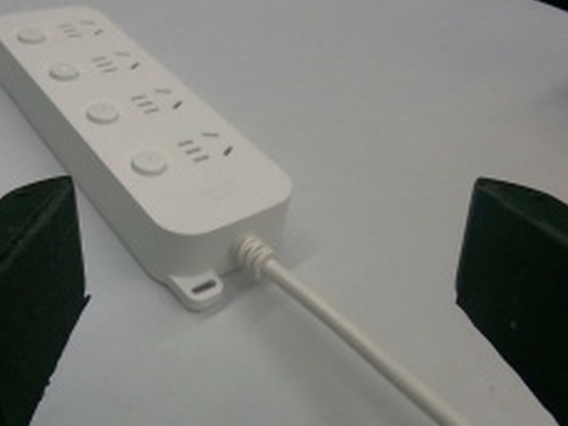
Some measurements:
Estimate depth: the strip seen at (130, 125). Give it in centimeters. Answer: 24.3 cm.
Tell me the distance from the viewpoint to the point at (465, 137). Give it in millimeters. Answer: 364 mm.
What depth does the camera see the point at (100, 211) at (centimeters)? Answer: 23.9 cm.
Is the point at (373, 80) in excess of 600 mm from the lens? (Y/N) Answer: N.
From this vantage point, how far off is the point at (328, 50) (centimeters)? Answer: 42.5 cm.
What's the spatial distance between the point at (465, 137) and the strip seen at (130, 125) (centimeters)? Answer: 22.3 cm.
